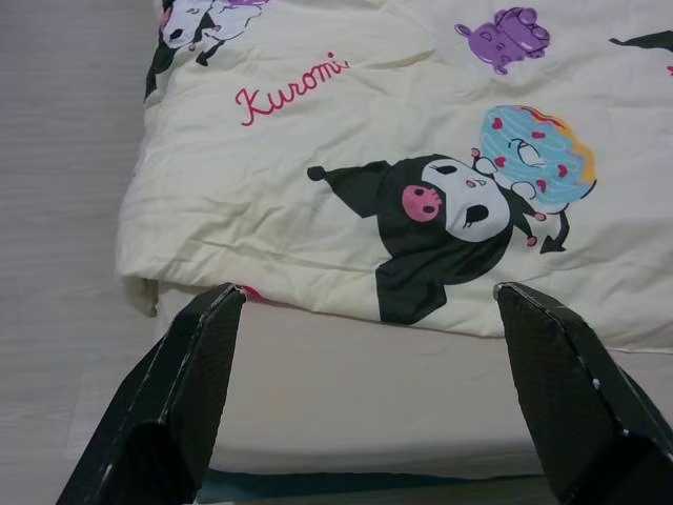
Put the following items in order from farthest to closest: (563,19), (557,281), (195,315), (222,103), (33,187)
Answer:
(33,187) → (563,19) → (222,103) → (557,281) → (195,315)

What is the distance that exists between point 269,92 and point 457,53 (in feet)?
0.749

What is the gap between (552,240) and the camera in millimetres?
407

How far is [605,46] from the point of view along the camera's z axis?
527mm

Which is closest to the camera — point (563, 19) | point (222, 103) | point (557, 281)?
point (557, 281)

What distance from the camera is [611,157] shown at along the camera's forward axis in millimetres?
446

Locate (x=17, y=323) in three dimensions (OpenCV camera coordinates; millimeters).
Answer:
(-617, 129, 829)

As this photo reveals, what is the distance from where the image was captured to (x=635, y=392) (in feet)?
0.227

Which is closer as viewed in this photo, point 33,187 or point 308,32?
point 308,32

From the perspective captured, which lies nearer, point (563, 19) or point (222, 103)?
point (222, 103)

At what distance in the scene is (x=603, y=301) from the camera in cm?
39.6

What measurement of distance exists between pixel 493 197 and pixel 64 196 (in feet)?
2.951

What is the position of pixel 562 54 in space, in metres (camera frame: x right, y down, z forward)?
(0.267, -0.242, 0.518)

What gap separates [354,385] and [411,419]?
0.187 ft

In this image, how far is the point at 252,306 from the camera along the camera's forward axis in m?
0.415

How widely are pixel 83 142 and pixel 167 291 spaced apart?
0.772m

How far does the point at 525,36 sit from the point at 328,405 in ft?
1.604

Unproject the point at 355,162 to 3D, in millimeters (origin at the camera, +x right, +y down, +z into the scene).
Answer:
(16, -94, 436)

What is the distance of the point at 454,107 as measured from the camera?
471 mm

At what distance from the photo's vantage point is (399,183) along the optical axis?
426 millimetres

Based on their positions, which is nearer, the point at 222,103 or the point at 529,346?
the point at 529,346

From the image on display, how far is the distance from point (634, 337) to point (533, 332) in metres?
0.385

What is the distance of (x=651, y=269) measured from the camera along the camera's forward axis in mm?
396
